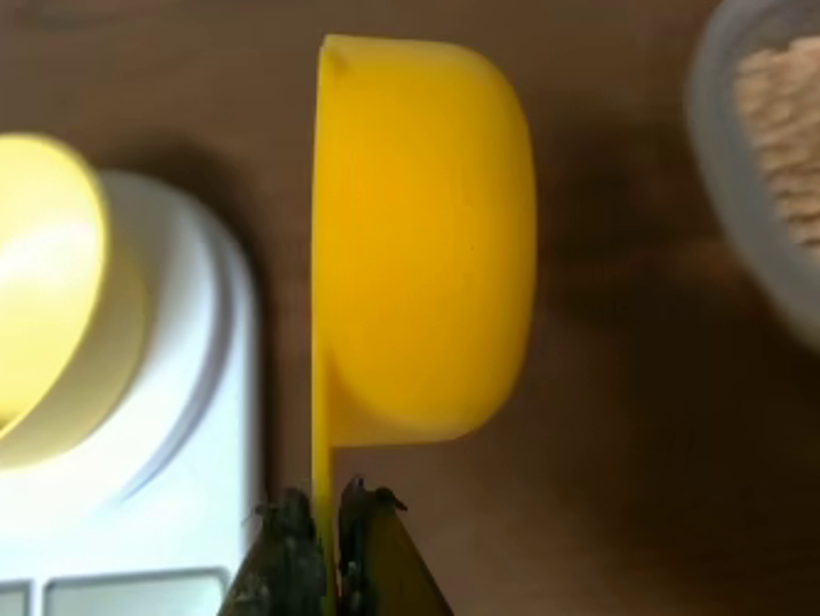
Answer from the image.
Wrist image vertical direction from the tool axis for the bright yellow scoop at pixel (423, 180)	Up.
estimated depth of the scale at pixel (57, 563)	26.9 cm.
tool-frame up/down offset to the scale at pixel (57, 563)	Down 12.5 cm.
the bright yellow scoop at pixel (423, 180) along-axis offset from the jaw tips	2.3 cm.
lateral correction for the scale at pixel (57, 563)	Left.
